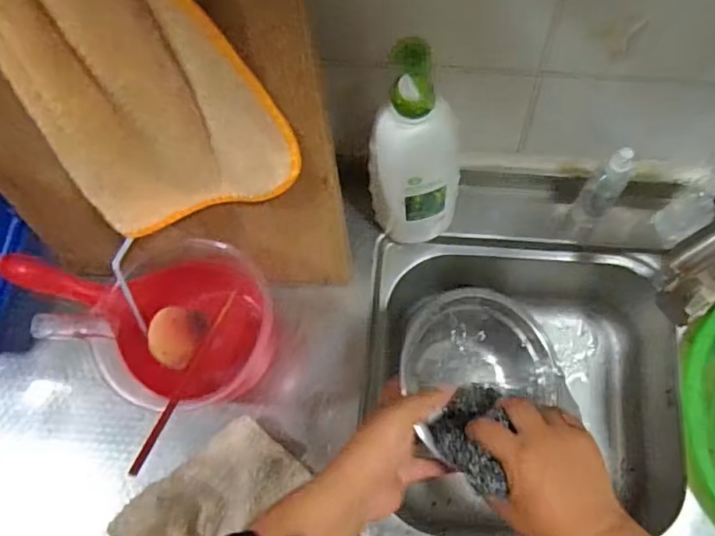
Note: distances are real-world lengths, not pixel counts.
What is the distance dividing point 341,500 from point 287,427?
0.249 metres

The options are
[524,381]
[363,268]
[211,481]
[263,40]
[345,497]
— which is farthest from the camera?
[363,268]

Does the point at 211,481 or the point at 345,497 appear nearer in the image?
the point at 345,497

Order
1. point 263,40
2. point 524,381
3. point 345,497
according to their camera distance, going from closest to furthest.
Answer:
point 345,497, point 263,40, point 524,381

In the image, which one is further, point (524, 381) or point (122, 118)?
point (524, 381)

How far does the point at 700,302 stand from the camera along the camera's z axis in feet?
1.925

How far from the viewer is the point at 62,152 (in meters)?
0.481

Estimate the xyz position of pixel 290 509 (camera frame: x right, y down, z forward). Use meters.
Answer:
(-0.043, 0.162, 0.384)

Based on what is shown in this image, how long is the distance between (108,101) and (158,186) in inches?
3.94

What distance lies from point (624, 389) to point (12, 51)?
0.749m

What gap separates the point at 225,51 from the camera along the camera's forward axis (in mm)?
438

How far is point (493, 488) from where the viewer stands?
0.416 metres

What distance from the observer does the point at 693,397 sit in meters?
0.609

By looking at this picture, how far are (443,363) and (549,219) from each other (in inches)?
10.97

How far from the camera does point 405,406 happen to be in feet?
1.449

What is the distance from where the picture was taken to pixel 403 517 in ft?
2.034

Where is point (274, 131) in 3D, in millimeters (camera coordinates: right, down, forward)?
(-66, -112, 500)

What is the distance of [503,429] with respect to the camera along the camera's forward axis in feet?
1.425

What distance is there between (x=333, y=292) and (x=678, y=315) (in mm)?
393

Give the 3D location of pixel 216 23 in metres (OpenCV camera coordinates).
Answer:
(-0.095, -0.169, 0.430)

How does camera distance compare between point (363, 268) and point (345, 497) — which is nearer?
point (345, 497)

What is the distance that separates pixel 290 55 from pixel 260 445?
1.254 ft

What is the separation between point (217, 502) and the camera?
60.0cm
